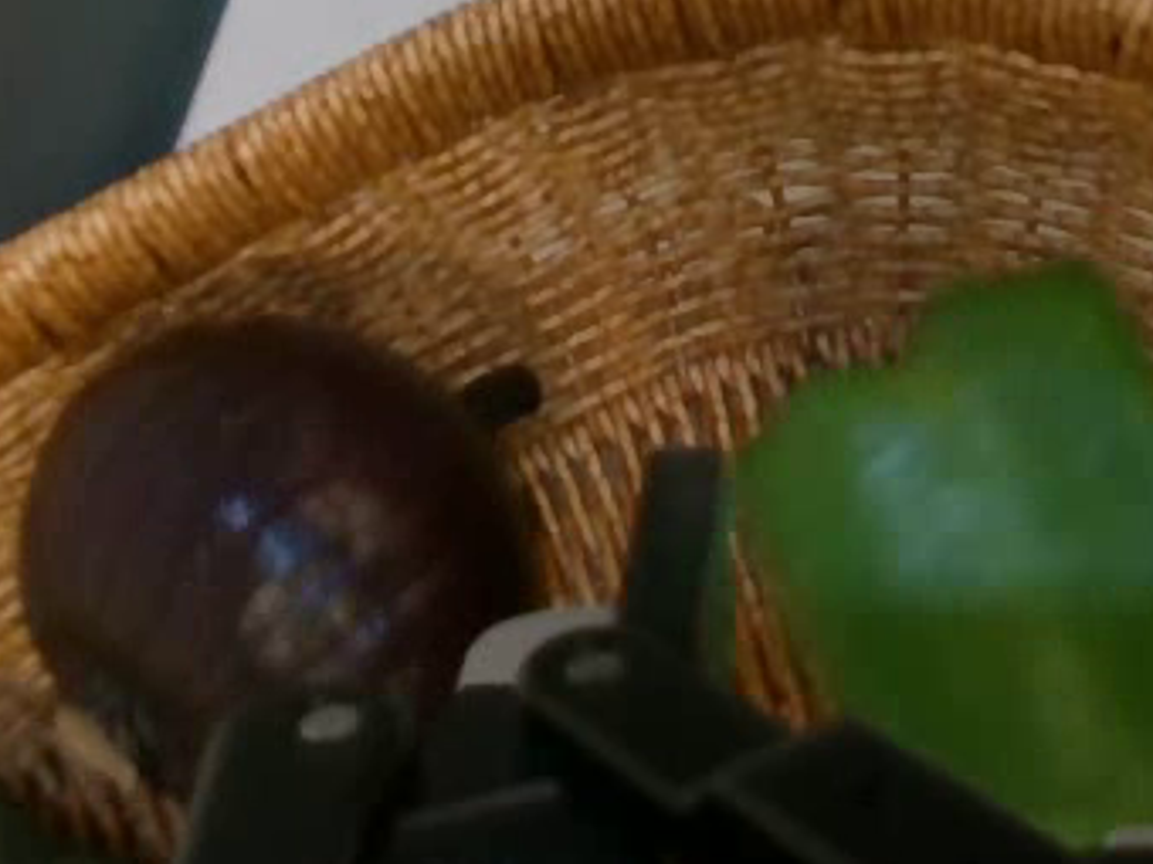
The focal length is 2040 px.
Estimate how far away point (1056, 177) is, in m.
0.320
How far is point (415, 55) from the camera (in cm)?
31.1
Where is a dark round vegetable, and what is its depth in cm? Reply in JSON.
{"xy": [266, 530], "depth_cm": 28.8}
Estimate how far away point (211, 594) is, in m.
0.285
